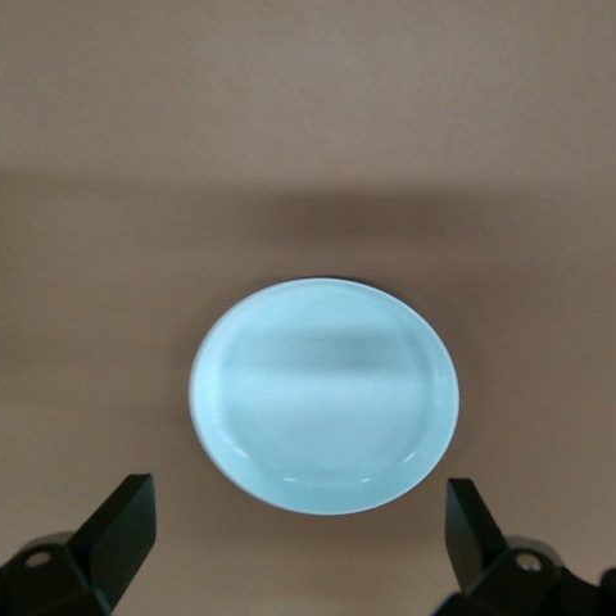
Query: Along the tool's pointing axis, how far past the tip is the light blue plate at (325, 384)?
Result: 0.179 m.
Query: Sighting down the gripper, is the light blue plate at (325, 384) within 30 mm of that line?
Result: yep
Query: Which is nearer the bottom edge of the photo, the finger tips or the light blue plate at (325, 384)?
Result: The finger tips.
